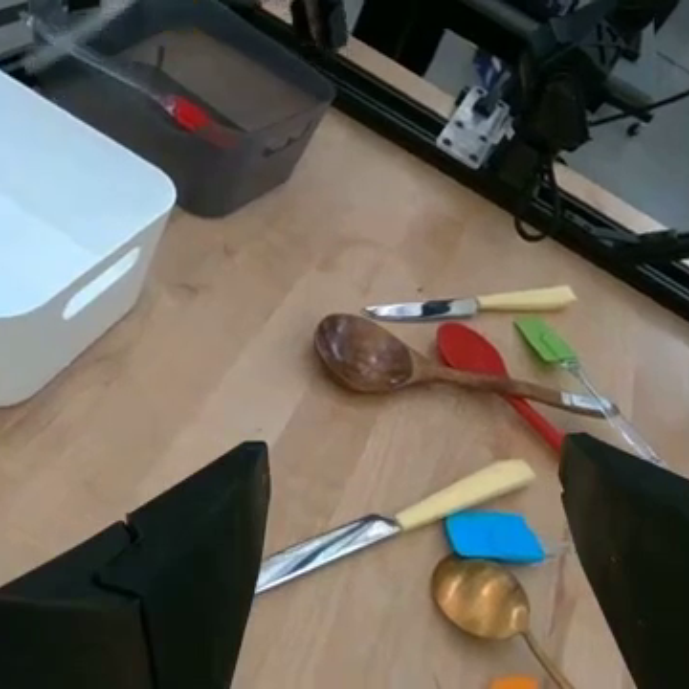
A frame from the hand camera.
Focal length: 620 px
how far the cream-handled knife at (x=506, y=477) from gripper fingers
[A] 205 millimeters [B] 440 millimeters [C] 300 millimeters
C
What's the remaining forward stroke to the gold spoon at (x=481, y=596)?
[A] 277 millimeters [B] 172 millimeters
B
by how far is the gold spoon at (x=481, y=596) above or below the gripper axis in the wrist cam image
[A] up by 182 millimeters [B] down by 182 millimeters
B
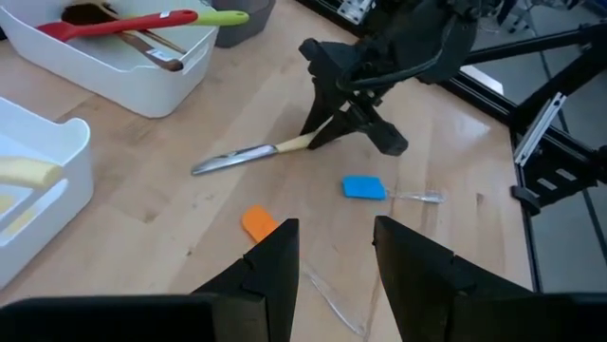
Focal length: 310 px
how far the red spoon from gripper fingers
[A] 1383 millimeters [B] 394 millimeters [C] 738 millimeters [D] 2589 millimeters
B
